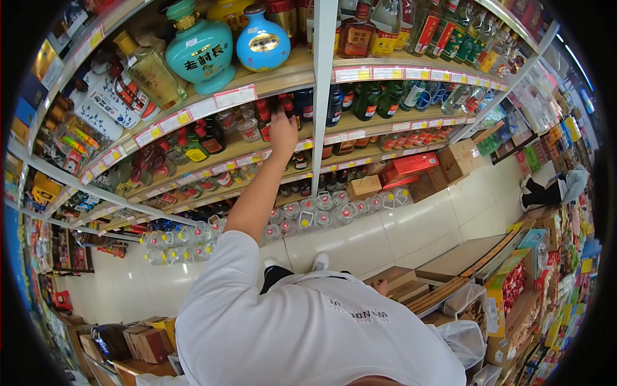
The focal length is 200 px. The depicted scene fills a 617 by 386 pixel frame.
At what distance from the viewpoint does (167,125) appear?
359 millimetres

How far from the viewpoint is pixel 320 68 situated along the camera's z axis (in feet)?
1.12

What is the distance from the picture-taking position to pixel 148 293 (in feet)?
4.62

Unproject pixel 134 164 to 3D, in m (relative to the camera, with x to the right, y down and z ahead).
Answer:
(-0.687, -0.119, 0.552)

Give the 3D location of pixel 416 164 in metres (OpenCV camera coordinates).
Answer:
(0.679, -0.184, 1.084)

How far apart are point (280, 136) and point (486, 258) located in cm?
127.5

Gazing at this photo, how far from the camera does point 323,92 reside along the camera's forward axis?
41.9 cm

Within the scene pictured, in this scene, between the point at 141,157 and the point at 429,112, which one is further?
the point at 429,112

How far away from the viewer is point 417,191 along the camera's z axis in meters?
1.49

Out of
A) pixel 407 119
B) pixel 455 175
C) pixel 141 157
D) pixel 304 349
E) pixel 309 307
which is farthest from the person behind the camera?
pixel 455 175

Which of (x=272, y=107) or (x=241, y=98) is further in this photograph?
(x=272, y=107)

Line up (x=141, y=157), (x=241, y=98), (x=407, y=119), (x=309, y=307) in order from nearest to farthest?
(x=309, y=307)
(x=241, y=98)
(x=141, y=157)
(x=407, y=119)

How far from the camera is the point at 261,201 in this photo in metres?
0.44

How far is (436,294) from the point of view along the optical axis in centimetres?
73.9

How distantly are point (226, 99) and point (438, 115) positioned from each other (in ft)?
2.80

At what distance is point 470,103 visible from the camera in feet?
2.13

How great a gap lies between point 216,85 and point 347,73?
0.29 metres

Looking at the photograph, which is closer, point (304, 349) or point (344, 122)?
point (304, 349)

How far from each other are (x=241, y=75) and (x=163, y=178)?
0.54 m

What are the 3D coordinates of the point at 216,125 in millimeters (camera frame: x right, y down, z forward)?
(-317, -241, 609)

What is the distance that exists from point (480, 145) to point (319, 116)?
95.04 inches

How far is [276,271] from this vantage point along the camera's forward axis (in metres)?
0.93

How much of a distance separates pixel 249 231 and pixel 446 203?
1980 millimetres
